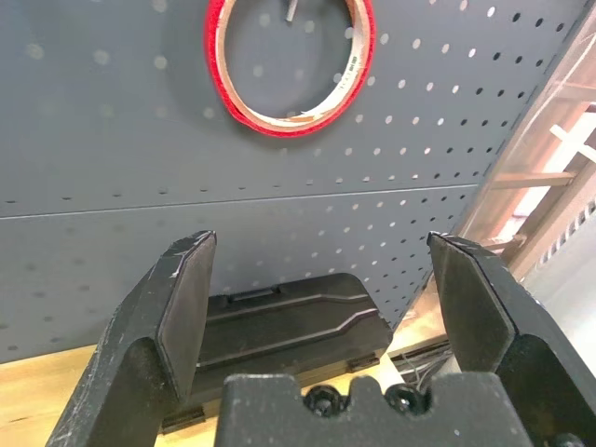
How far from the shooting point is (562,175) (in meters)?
0.79

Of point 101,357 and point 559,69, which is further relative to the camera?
point 559,69

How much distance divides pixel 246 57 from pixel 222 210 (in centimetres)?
9.8

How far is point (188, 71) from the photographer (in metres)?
0.18

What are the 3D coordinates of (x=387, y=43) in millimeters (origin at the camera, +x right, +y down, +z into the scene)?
(56, -105, 217)

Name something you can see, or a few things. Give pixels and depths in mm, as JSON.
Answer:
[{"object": "black case", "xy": [279, 326], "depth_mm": 279}]

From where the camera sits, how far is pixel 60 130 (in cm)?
17.7

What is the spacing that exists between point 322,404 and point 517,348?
0.05 metres

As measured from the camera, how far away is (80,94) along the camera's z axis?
171 mm

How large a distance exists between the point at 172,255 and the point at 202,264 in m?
0.01

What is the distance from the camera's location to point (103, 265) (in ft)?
0.77

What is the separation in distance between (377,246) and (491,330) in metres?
0.26

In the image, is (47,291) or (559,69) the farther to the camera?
(559,69)

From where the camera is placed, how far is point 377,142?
10.33 inches

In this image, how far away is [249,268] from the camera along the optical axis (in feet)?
0.95

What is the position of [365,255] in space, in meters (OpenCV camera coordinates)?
(0.066, 0.031, 0.341)

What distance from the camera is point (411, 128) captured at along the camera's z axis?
266mm

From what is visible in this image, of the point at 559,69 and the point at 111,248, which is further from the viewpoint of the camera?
the point at 559,69
